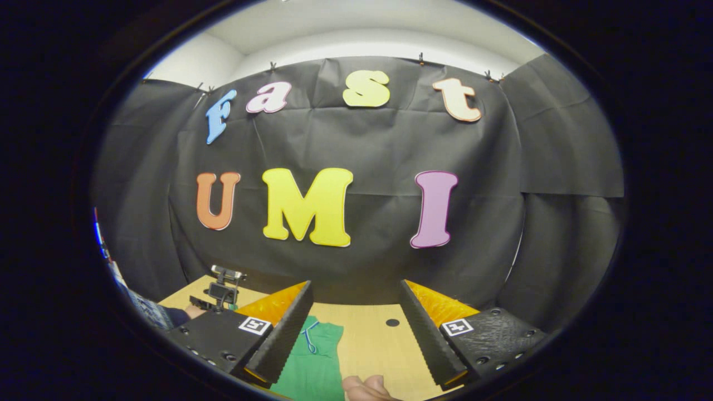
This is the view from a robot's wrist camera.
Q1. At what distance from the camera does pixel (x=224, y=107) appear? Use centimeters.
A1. 58.2 centimeters

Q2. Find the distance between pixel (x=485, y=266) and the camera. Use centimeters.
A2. 59.2 centimeters

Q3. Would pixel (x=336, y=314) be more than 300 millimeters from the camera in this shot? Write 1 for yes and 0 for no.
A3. 1

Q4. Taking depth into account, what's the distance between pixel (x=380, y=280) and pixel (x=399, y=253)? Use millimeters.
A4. 155 millimeters

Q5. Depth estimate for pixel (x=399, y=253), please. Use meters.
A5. 0.614 meters

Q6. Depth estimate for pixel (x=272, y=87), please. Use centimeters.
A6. 60.0 centimeters

